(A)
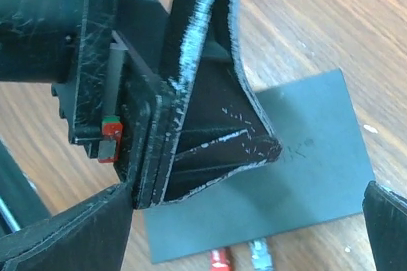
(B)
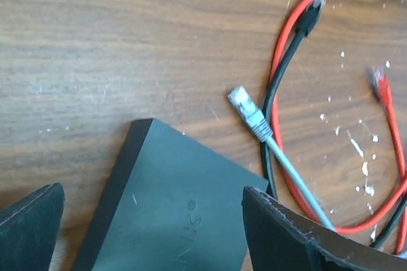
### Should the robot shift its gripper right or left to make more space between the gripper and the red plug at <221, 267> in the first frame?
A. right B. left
A. right

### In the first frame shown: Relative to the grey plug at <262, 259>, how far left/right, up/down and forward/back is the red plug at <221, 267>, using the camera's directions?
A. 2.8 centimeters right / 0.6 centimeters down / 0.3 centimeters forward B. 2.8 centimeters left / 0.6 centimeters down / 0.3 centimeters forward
B. 2.8 centimeters left / 0.6 centimeters down / 0.3 centimeters forward

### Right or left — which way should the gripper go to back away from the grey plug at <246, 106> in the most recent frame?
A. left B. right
A. left

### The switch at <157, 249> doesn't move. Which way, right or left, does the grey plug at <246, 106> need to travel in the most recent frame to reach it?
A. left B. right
A. left

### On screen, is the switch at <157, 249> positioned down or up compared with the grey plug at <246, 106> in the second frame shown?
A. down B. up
A. down

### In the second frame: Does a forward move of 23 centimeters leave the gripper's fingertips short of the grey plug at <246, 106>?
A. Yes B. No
B. No

